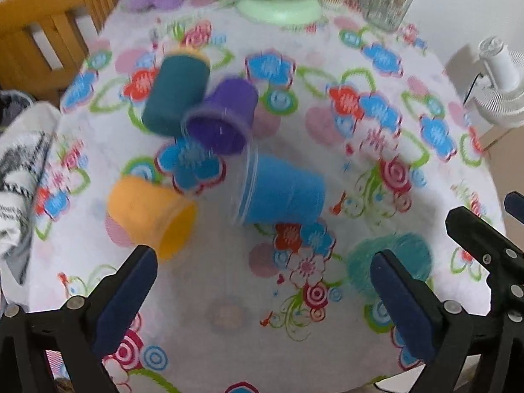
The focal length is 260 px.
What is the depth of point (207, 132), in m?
0.287
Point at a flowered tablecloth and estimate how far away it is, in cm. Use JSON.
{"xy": [302, 114], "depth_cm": 34.3}
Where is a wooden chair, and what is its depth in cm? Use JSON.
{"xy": [65, 35], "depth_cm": 47.3}
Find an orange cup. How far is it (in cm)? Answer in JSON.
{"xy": [149, 213], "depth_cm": 20.6}
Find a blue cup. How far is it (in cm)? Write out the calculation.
Location: (281, 191)
Edges: (278, 223), (290, 163)
Span in the image = √((290 - 278)² + (223 - 163)²) = 61 px
Physical span ≈ 5.8 cm
Distance from the camera = focal length × physical span / span in the image = 260 × 5.8 / 61 = 24.7 cm
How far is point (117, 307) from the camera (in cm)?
7.4
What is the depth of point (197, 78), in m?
0.296
